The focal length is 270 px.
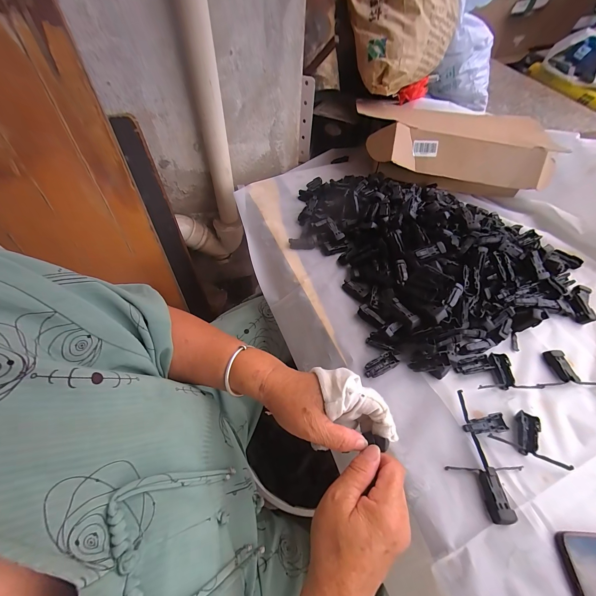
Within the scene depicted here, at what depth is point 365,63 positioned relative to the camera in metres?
0.615

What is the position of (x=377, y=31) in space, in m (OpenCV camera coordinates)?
(0.169, -0.568, 0.576)

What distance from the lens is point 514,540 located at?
267 mm

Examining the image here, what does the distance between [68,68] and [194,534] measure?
2.181 ft

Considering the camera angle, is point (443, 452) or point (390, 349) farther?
point (390, 349)

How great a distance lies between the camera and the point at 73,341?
20.7 centimetres

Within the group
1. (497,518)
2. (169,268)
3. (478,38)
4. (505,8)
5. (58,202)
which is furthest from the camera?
(505,8)

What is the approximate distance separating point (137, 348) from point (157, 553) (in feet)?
0.525

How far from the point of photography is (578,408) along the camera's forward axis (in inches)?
13.53

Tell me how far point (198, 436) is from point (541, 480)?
374mm

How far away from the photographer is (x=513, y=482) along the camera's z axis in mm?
298

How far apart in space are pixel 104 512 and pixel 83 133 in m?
0.587

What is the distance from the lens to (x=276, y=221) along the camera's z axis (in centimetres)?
55.0

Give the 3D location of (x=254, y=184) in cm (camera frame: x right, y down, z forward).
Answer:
(-10.0, -26.2, 62.3)

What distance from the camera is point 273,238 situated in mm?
529

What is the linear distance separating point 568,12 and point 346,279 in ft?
6.136

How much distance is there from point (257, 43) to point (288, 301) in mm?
455

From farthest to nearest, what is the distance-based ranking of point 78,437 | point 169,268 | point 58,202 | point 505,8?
point 505,8 > point 169,268 > point 58,202 > point 78,437

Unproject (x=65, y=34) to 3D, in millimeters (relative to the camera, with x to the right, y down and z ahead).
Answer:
(-354, -401, 411)

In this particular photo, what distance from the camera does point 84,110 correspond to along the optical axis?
0.458m

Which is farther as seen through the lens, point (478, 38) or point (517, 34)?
point (517, 34)

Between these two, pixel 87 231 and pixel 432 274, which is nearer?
pixel 432 274

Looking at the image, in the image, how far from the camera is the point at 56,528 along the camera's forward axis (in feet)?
0.485
